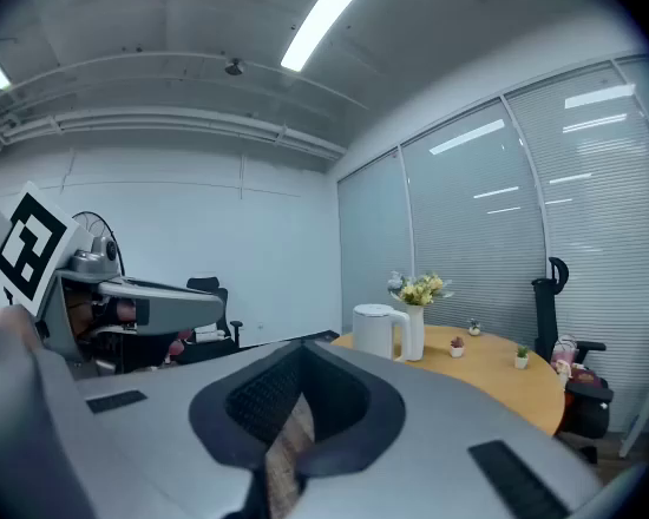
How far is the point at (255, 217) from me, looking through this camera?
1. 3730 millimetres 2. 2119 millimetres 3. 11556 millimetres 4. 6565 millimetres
2. 2119 millimetres
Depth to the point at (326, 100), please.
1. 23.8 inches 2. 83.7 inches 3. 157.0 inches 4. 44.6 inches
2. 83.7 inches
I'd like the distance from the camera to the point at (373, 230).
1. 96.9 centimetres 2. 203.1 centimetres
2. 203.1 centimetres
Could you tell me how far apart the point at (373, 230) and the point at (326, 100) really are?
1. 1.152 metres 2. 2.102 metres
2. 2.102 metres
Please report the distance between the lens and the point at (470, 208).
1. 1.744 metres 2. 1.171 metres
2. 1.171 metres
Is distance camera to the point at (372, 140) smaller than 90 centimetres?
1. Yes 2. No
2. No
